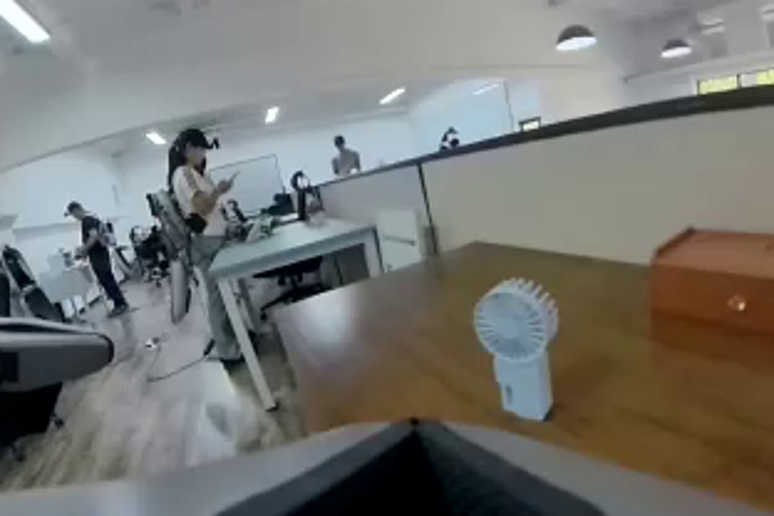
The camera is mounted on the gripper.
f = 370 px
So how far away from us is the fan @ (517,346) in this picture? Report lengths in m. 0.317 metres
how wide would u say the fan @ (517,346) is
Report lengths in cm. 5.9 centimetres
